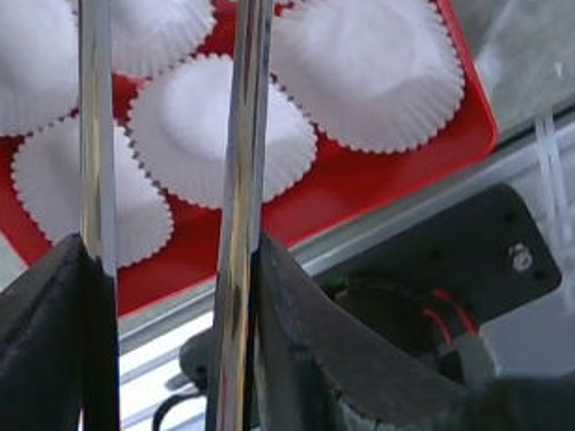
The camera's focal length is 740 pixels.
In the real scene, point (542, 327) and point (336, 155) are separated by 0.169 m, point to point.
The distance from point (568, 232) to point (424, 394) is 0.342 m.
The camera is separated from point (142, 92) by 0.304 m.
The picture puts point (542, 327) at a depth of 0.427 m.
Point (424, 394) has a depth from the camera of 0.077 m.
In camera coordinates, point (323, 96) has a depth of 0.326 m.
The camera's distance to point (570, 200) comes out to 0.384 m.
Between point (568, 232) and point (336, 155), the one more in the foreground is point (336, 155).
